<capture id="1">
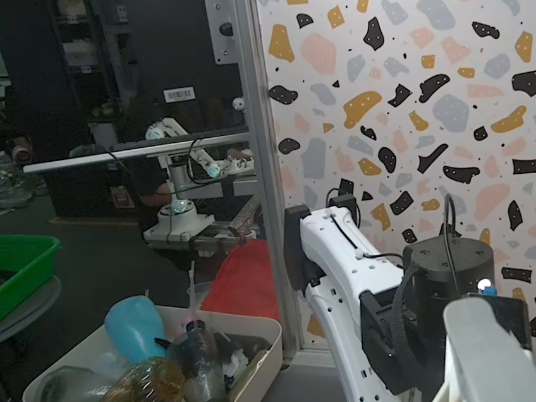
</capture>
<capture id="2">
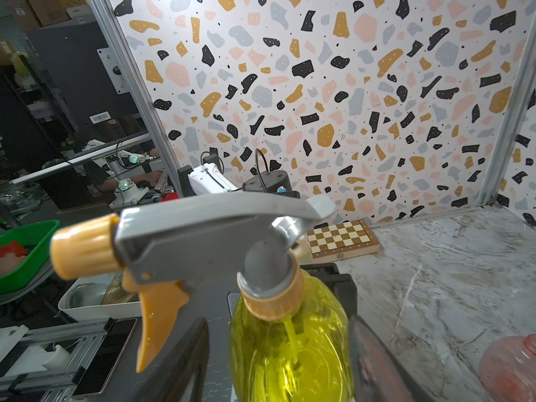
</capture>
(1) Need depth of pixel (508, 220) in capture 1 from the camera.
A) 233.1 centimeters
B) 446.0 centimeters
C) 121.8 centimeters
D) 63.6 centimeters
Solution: D) 63.6 centimeters
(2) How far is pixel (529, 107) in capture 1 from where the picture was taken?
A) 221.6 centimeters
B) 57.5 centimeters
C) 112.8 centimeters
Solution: B) 57.5 centimeters
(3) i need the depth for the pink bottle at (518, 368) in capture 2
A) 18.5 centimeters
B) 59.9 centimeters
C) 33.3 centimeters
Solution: C) 33.3 centimeters
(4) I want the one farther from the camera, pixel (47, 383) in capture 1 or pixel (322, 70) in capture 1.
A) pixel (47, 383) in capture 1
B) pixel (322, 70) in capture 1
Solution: A) pixel (47, 383) in capture 1
